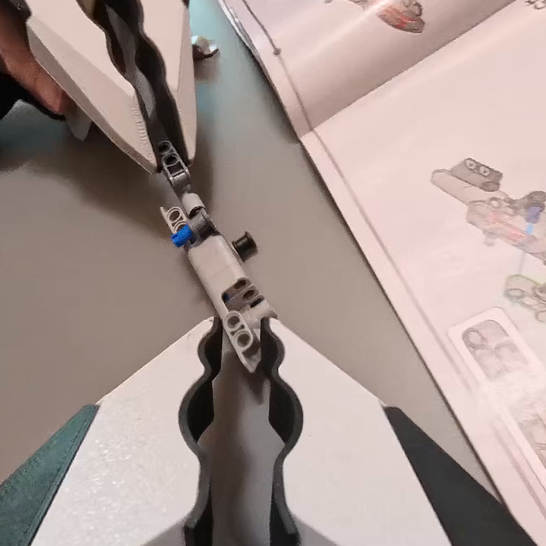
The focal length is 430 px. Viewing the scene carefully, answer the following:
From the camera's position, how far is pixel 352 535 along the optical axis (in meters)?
0.062

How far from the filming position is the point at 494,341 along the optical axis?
133 millimetres

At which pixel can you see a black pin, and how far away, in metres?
(244, 243), 0.180 metres

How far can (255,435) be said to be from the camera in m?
0.144

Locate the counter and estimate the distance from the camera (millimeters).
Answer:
(71, 347), 197 millimeters

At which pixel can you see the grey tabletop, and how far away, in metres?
(71, 291), 0.215 metres

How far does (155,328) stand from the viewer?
184mm

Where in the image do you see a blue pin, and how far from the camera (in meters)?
[180, 237], 0.165 meters

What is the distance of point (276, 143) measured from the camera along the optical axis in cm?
21.0

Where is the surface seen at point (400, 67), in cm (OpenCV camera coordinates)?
(4.9, -7.7, 19.7)

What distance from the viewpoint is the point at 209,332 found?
11.9 centimetres

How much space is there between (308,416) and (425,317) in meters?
0.072

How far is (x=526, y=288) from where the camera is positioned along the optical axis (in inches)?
5.45

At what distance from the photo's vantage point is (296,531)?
6.3 cm

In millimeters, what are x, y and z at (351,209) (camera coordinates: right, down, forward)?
(28, -21, 173)
